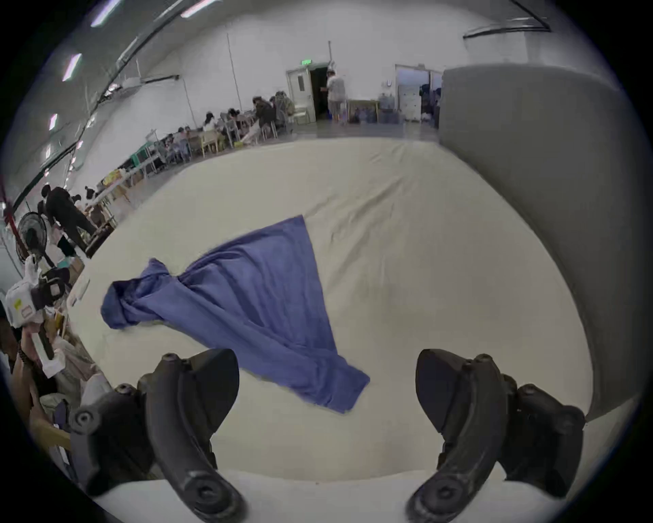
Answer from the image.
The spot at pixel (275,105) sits 372.5 cm from the camera.
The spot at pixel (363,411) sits 18.6 cm from the camera.
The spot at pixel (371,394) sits 20.0 cm from the camera.
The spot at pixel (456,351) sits 21.5 cm from the camera.
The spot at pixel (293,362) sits 22.9 cm from the camera.
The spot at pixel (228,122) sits 395.9 cm from the camera.
